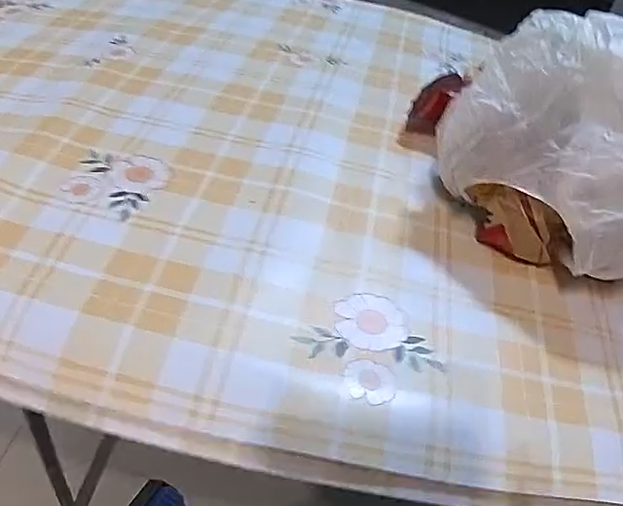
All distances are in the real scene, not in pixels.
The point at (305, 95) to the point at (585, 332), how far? Estimated: 28.0 cm.
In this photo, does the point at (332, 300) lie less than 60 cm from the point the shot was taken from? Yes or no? Yes
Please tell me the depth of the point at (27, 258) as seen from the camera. The camera is 29.5 cm from the point at (27, 258).
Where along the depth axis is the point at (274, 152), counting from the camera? The point at (274, 152) sits about 40.1 cm away.
